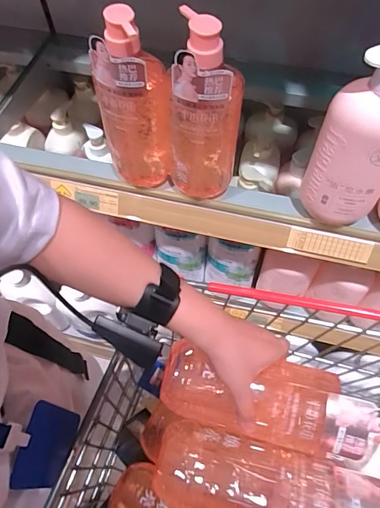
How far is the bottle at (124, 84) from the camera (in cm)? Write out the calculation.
Opposite edges: (116, 2), (153, 188)
Physical size ≈ 23.0 cm
Size in pixels = √((153 − 116)² + (188 − 2)²) = 190 px
Focal length ≈ 400 px
Depth = focal length × physical size ÷ size in pixels = 400 × 23.0 ÷ 190 = 48.4 cm
